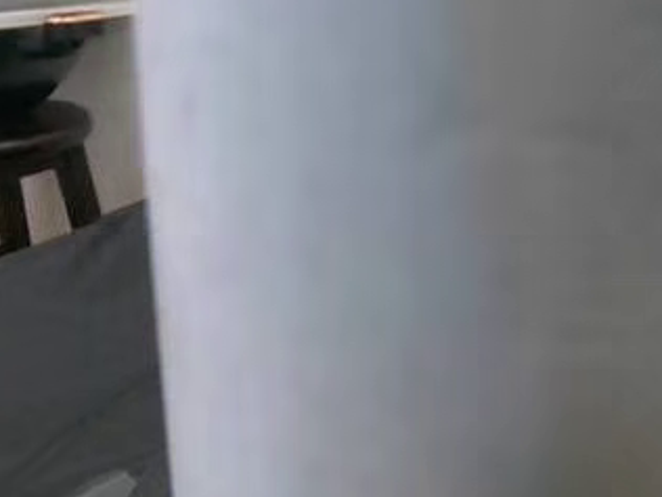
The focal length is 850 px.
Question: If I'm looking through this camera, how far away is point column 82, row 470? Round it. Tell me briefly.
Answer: Around 10 inches.

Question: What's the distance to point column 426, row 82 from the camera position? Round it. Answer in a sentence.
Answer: The depth is 2 inches.

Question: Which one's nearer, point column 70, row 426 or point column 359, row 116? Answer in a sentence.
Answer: That would be point column 359, row 116.

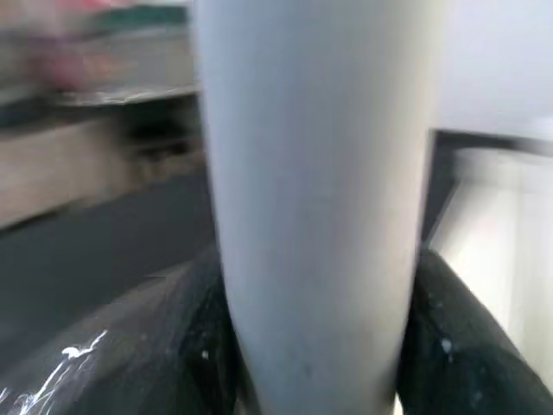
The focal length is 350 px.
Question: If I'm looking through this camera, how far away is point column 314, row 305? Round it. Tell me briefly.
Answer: Around 2 inches.

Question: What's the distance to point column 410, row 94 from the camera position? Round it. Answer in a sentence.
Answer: The depth is 2 inches.

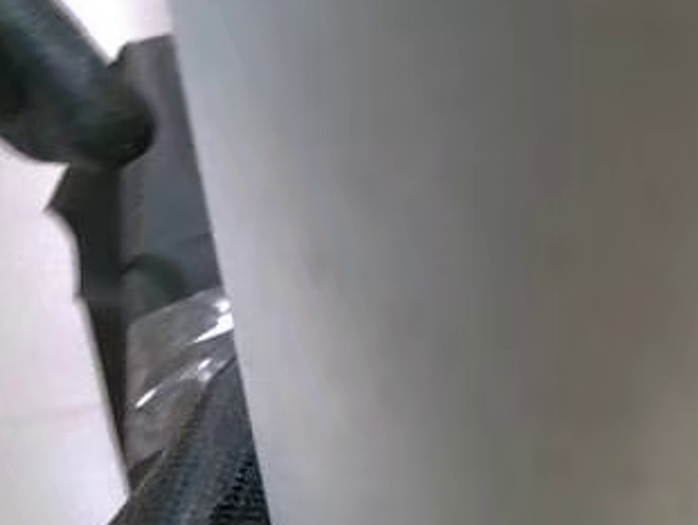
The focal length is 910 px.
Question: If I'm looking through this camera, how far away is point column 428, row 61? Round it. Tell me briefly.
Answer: Around 2 inches.

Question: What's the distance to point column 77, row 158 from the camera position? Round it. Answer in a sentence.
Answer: The depth is 6 inches.

